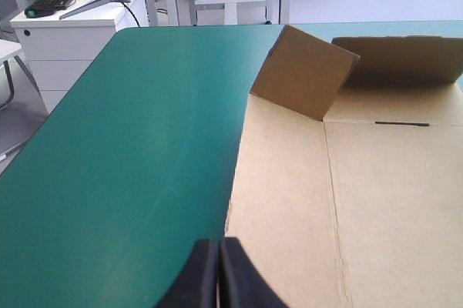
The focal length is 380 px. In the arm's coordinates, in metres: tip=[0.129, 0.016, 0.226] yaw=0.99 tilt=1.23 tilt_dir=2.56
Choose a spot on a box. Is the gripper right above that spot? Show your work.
Box: at (349, 169)
Where the gripper would land: below the picture
Error right in the picture ≈ 0.144 m
Error up in the picture ≈ 0.234 m
Picture right, in the arm's axes = (cos(yaw), sin(yaw)) = (cos(0.99), sin(0.99)) = (0.549, 0.836)
Picture up, in the arm's axes = (-sin(yaw), cos(yaw)) = (-0.836, 0.549)
Move = error right × picture right + error up × picture up = 0.144 × (0.549, 0.836) + 0.234 × (-0.836, 0.549) = (-0.117, 0.249) m
Target = tip + move = (0.129, 0.016) + (-0.117, 0.249) = (0.012, 0.265) m
Length of the move = √((-0.117)² + 0.249²) = 0.275 m
Lined up (within 0.02 m)? 0.275 ≥ 0.02, so no
